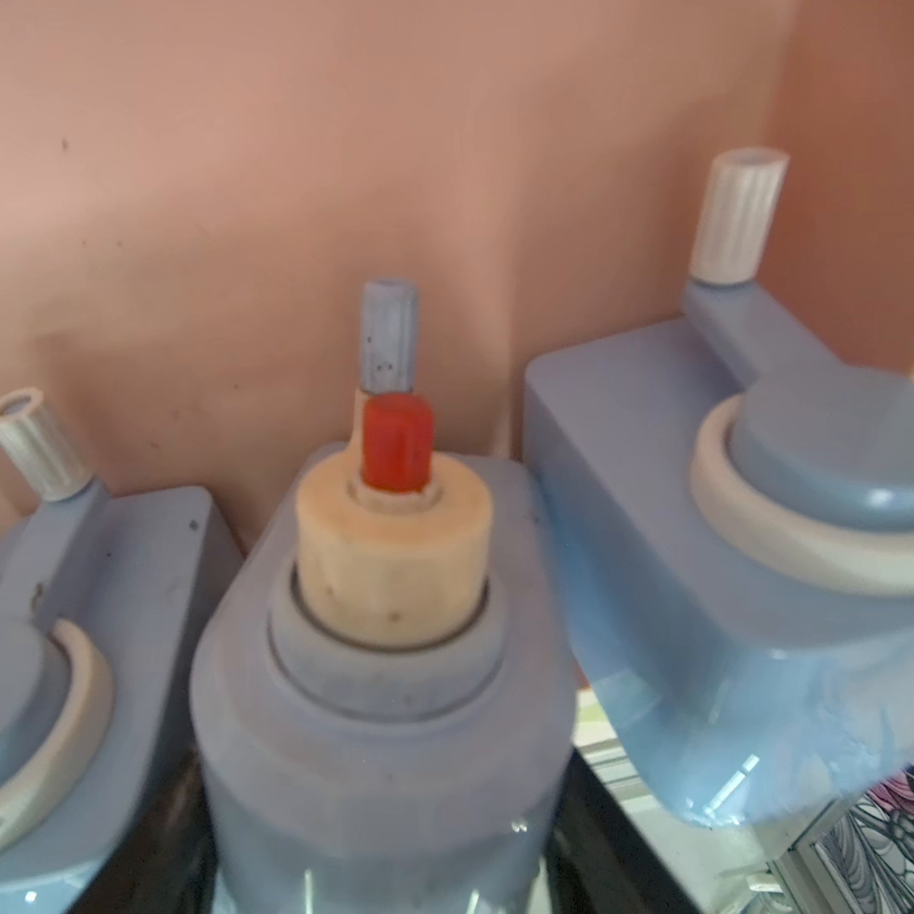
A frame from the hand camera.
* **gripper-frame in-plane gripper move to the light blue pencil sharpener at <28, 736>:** left by 54 millimetres / up by 15 millimetres
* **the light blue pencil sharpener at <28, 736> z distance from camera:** 82 millimetres
